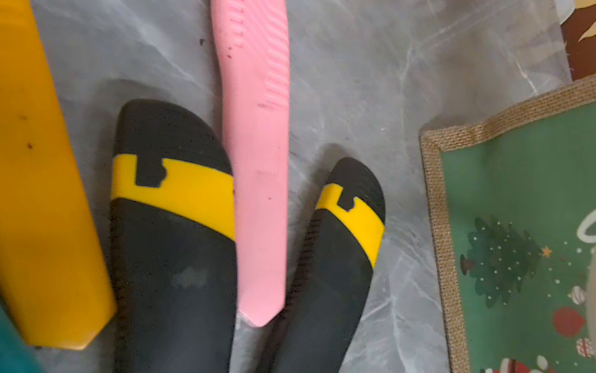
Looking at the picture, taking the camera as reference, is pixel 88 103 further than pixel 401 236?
No

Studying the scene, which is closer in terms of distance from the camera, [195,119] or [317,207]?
[195,119]

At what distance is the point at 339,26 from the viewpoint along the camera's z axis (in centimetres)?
25.6

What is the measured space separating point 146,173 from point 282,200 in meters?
0.054

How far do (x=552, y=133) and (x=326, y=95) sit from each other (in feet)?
0.440

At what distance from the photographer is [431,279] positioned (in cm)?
25.5

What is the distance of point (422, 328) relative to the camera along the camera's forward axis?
240 millimetres

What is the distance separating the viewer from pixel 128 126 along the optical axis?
0.162 metres

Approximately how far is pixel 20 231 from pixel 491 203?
231mm

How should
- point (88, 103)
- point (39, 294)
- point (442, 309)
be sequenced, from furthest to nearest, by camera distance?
1. point (442, 309)
2. point (88, 103)
3. point (39, 294)

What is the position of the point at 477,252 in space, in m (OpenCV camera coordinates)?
(0.118, 0.040, 0.257)

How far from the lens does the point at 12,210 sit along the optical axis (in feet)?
0.463

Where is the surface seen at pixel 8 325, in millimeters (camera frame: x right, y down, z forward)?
(-74, 36, 134)

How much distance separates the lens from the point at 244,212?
180mm

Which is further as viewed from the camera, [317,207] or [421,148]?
[421,148]

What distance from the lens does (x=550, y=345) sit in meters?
0.210

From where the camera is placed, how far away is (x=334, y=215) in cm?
19.9

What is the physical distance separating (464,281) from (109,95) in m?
0.211

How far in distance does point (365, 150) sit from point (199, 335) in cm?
13.6

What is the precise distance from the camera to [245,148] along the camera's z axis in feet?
0.607

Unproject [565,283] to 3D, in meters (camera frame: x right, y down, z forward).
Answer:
(0.150, 0.051, 0.207)

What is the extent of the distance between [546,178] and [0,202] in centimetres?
24.1

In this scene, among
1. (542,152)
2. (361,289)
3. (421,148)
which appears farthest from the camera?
(421,148)
